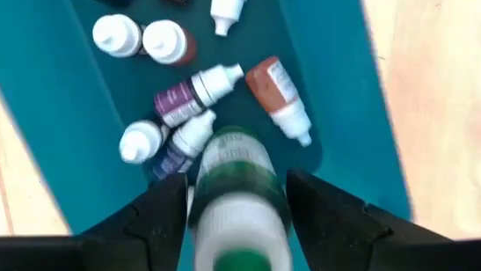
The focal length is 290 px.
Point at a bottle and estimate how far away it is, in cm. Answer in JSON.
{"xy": [268, 80], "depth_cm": 14.1}
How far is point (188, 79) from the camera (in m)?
0.147
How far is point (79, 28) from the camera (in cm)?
15.5
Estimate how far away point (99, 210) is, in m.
0.177
